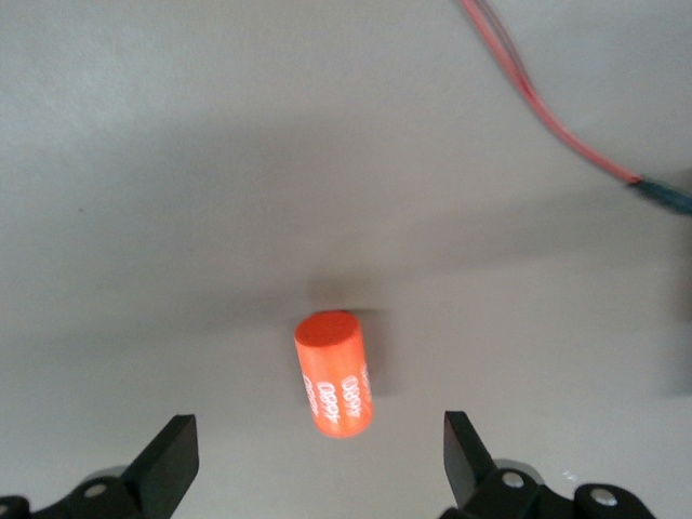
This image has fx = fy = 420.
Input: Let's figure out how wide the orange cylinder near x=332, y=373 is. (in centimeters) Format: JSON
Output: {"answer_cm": 4.6}
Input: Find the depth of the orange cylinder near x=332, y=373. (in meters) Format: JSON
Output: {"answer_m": 0.280}
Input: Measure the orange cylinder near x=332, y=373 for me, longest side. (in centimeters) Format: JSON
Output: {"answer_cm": 9.2}
